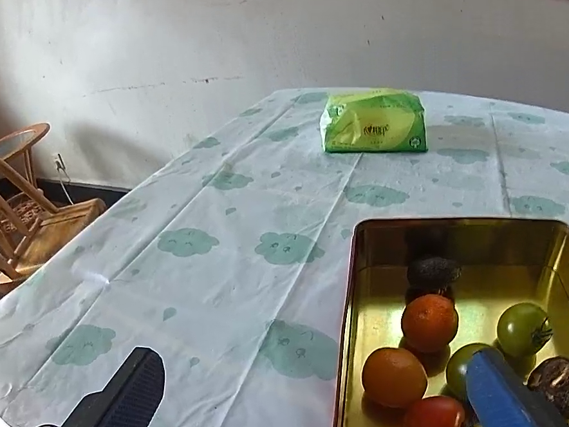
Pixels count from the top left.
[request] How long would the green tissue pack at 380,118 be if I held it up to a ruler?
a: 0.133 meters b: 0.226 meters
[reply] a
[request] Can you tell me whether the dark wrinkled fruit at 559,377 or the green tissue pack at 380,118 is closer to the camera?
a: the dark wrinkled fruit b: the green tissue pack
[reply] a
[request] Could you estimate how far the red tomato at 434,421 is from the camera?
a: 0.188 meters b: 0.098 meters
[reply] a
